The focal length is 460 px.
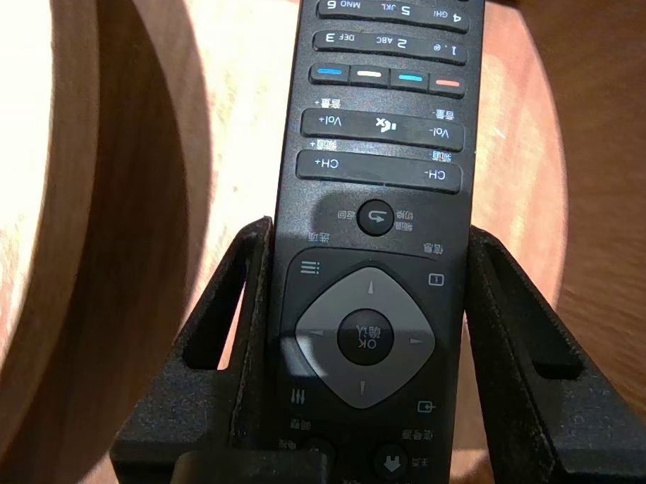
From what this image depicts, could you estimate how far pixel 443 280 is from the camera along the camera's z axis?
0.090 m

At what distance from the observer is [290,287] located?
0.090 metres

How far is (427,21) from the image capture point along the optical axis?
0.099m

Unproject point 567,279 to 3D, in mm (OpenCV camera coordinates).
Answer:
(102, 15, 187)

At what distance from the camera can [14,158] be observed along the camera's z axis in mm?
97

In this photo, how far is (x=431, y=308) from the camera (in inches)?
3.48

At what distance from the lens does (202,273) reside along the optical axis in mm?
187

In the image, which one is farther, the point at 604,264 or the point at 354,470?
the point at 604,264

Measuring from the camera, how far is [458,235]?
0.091 metres

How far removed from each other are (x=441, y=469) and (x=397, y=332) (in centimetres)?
2.7

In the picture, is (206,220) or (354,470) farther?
(206,220)

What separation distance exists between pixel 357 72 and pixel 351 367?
0.197 feet

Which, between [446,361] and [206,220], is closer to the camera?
[446,361]

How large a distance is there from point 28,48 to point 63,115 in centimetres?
1.6

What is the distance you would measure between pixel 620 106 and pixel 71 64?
0.540 ft

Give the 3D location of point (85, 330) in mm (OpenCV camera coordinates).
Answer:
(-96, 36, 185)

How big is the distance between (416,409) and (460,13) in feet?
0.275

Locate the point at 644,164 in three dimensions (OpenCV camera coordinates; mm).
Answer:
(104, -25, 145)

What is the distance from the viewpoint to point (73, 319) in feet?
0.604

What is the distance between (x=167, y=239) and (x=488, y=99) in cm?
14.8

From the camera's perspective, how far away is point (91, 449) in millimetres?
189
